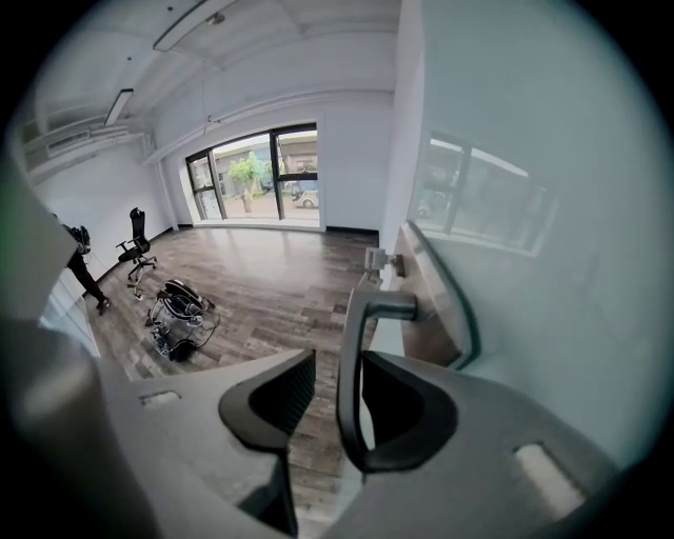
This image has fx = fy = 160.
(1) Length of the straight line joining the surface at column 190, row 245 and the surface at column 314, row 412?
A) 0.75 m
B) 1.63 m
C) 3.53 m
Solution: C) 3.53 m
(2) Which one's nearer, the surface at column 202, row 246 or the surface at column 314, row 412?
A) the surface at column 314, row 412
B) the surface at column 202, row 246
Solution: A) the surface at column 314, row 412
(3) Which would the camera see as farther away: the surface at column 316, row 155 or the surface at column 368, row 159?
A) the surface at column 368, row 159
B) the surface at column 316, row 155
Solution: B) the surface at column 316, row 155
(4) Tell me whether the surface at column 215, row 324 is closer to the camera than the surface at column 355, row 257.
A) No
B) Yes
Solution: B) Yes
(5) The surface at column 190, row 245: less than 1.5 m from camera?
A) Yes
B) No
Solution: B) No
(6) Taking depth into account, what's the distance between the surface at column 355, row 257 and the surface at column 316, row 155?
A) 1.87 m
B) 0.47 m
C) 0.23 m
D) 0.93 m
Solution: A) 1.87 m
